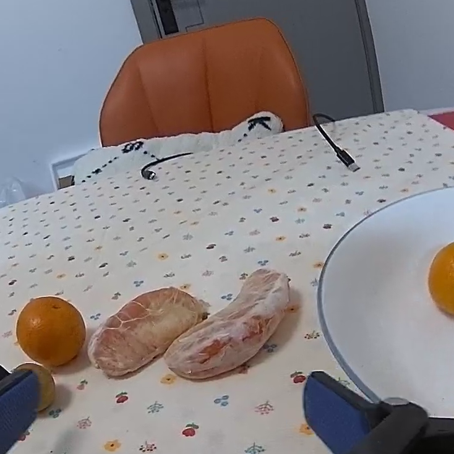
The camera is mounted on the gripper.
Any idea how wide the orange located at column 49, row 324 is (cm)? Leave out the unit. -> 4.2
